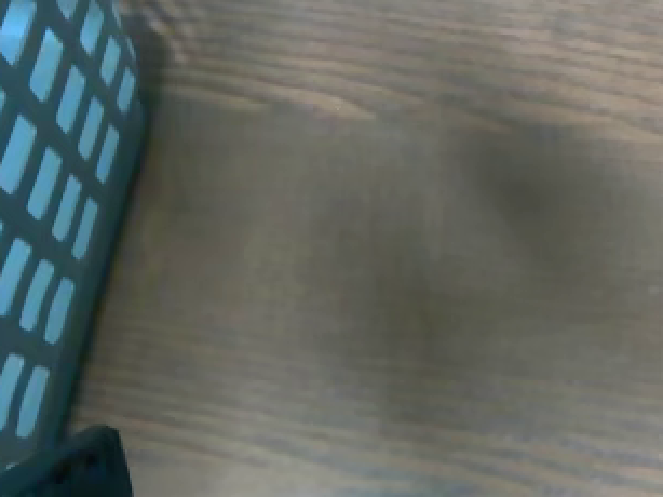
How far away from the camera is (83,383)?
1.125 feet

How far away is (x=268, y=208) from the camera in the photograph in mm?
363

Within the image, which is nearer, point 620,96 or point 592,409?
point 592,409

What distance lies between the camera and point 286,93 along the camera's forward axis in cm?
38.6

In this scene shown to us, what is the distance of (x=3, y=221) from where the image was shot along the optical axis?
0.834ft

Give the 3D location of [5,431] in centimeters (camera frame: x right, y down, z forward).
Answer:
(-11.6, 6.5, 28.0)

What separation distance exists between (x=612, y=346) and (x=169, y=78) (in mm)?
271

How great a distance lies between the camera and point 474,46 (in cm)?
38.2

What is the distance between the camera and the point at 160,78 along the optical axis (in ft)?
1.309

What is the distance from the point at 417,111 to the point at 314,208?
7.7cm

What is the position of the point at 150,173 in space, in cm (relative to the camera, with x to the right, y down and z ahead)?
(-9.0, -3.9, 37.8)

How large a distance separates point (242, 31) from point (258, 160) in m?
0.084

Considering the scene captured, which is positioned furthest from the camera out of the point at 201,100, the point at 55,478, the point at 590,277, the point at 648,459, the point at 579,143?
the point at 201,100

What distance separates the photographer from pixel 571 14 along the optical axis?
15.04 inches

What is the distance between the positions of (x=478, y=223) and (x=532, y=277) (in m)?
0.038

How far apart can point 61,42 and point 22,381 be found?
0.127 m

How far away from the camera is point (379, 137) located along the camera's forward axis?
1.211ft

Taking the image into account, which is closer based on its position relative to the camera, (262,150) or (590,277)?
(590,277)

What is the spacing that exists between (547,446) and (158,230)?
21.3 cm

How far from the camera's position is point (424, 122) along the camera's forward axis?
0.369 meters

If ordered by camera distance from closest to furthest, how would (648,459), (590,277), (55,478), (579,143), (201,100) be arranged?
(55,478), (648,459), (590,277), (579,143), (201,100)

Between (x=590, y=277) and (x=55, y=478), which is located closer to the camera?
(x=55, y=478)

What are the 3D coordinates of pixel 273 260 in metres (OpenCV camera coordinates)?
(-0.027, 0.005, 0.352)
